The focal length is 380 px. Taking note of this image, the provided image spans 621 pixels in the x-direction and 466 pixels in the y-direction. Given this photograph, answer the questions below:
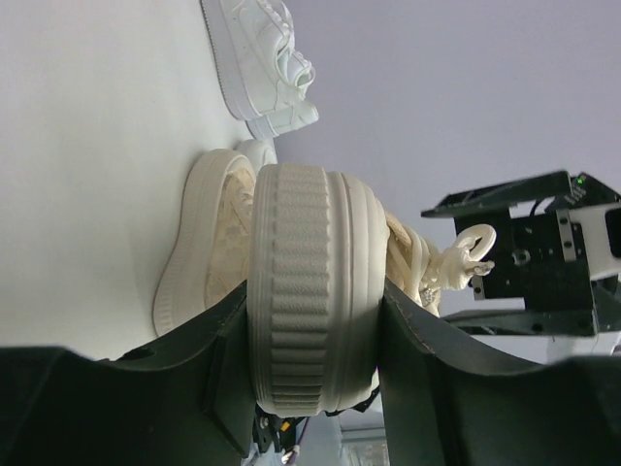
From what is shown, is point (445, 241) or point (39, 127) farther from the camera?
point (445, 241)

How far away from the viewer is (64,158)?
25.8 centimetres

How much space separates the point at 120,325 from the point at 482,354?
28.0cm

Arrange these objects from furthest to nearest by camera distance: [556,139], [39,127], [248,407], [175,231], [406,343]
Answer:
[556,139] → [175,231] → [39,127] → [248,407] → [406,343]

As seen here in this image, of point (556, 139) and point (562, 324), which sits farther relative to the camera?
point (556, 139)

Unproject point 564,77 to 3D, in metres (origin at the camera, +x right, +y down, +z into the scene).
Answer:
(0.474, -0.298, 0.713)

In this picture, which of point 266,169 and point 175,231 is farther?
point 175,231

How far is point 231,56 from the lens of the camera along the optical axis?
0.545 metres

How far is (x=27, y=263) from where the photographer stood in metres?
0.220

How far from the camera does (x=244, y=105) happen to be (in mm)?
563

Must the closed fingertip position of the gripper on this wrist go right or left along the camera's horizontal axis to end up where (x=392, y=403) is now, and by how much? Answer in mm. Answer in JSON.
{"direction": "right", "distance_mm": 20}

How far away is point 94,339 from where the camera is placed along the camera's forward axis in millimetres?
256

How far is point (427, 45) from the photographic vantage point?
2.496 feet

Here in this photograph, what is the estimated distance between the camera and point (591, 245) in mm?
300

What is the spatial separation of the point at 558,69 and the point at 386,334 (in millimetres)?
823

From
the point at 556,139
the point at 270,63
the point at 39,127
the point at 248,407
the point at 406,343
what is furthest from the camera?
the point at 556,139

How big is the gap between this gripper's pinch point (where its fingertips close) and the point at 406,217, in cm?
67.4

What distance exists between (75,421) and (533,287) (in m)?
0.343

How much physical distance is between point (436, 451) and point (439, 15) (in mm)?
864

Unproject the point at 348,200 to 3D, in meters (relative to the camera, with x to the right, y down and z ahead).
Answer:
(0.010, -0.010, 0.118)

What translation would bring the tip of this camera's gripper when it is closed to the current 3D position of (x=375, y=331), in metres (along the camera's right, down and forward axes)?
(0.017, 0.010, -0.035)

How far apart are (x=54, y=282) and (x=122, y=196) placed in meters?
0.096

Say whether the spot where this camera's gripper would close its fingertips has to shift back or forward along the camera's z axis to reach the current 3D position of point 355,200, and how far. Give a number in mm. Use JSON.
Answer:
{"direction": "back", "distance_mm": 31}

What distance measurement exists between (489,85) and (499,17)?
0.129 metres

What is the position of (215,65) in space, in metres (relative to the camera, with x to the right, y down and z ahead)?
(-0.145, -0.245, 0.549)

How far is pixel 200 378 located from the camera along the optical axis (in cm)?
7.0

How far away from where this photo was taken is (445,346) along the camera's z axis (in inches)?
3.04
